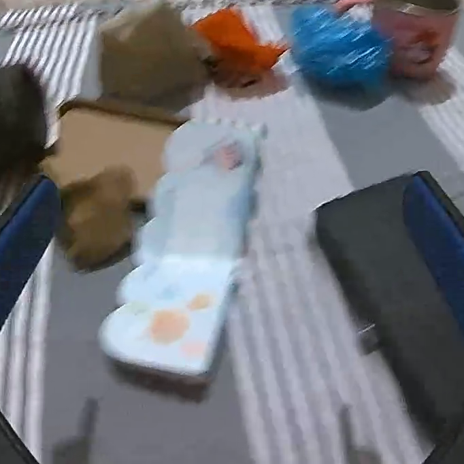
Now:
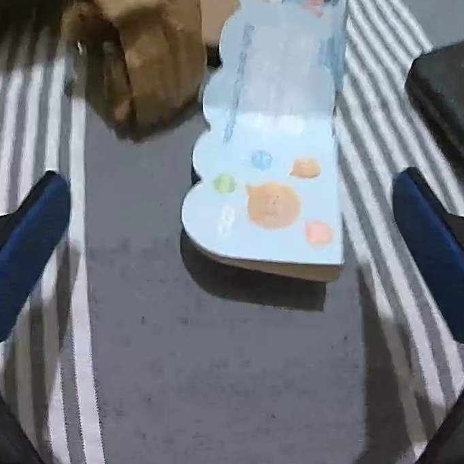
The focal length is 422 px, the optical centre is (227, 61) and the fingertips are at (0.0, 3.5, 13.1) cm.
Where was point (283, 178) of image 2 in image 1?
[182, 308]
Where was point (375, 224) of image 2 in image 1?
[256, 347]
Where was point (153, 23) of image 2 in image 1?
[87, 195]
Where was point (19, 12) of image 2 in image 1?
[6, 162]
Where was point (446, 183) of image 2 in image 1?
[333, 314]
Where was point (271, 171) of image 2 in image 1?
[173, 302]
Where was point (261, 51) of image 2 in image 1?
[182, 206]
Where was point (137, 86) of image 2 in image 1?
[81, 236]
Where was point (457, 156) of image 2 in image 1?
[349, 290]
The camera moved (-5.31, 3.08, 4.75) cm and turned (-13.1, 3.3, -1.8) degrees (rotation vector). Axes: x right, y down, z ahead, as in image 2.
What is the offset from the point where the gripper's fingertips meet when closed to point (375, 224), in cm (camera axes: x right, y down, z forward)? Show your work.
Same point in image 1: (256, 347)
Lens distortion: large, but it has little effect on this depth
With the camera's turn undone = (256, 347) rotated by (13.1, -3.3, 1.8) degrees = (223, 223)
Shift in x = 223 - 375 = -152 px
Pixels from centre = 223 - 227 = -4 px
Depth = (focal length · move right - pixels from centre · move ahead) / shift = (422 · (-5.31) - (-4) · 4.75) / (-152) = (-2240.82 - (-19)) / (-152) = -2221.82 / (-152) = 14.6 cm
Right of the camera ≈ 5.6 cm
Down from the camera ≈ 6.3 cm
From the fingertips = (right, down, depth) - fingertips = (5.6, 6.3, 14.6) - (0.0, 3.5, 13.1) = (5.6, 2.8, 1.5) cm
Between the fingers? no
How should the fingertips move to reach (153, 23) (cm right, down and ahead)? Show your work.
Same point in image 1: (87, 195)
Lens distortion: too large to triangulate
Depth ≈ 14.9 cm
Right of the camera = (x - centre x) · depth / focal length = (153 - 227) · 14.9 / 422 = -2.6 cm
Down from the camera = (y - centre y) · depth / focal length = (23 - 61) · 14.9 / 422 = -1.3 cm
From the fingertips = (right, down, depth) - fingertips = (-2.6, -1.3, 14.9) - (0.0, 3.5, 13.1) = (-2.6, -4.8, 1.8) cm
Between the fingers? no
